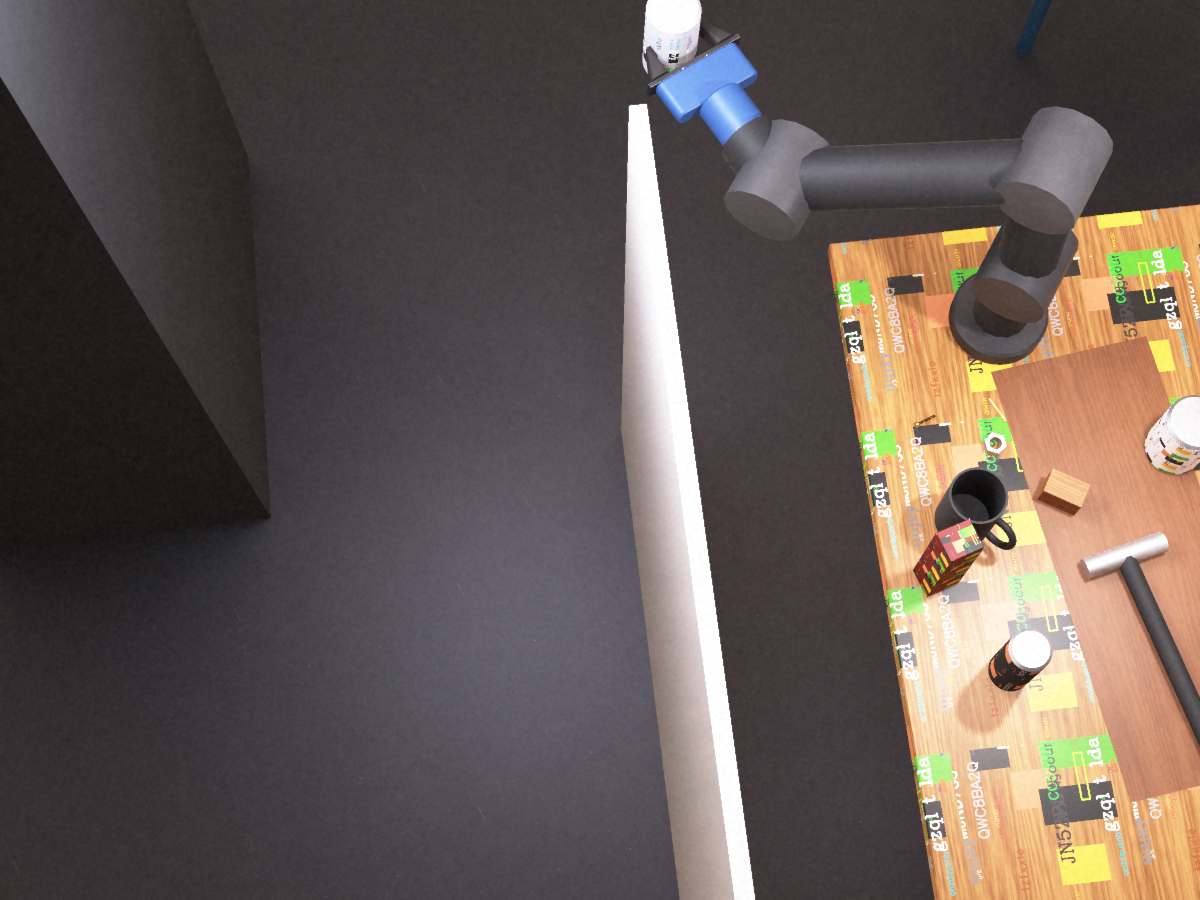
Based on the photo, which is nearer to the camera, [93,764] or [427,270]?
[93,764]

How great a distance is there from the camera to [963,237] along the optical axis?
2.57 meters

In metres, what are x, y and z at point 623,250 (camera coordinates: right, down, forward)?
(0.042, -0.355, 3.351)

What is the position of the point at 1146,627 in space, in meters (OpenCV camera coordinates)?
(0.691, 0.225, 2.386)

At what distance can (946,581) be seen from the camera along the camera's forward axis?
2.36 metres

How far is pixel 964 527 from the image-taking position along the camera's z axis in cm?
225.4

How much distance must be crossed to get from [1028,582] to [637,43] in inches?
58.45

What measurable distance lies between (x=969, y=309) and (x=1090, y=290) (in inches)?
7.11

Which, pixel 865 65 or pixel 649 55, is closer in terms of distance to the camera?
pixel 649 55

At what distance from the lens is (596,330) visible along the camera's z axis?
3304 millimetres

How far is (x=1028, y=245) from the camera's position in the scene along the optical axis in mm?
2226

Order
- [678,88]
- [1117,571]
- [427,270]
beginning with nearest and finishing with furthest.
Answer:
[678,88] → [1117,571] → [427,270]

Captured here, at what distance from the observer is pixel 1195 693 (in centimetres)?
234.9

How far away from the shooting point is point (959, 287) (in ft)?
8.24

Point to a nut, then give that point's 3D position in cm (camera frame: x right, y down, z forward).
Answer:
(996,438), at (51.9, -1.5, 247.0)

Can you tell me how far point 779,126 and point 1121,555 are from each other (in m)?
0.71

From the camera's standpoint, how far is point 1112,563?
7.873ft

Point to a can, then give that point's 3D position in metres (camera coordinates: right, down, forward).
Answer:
(672,31), at (0.086, -0.495, 2.229)

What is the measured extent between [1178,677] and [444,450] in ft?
4.45
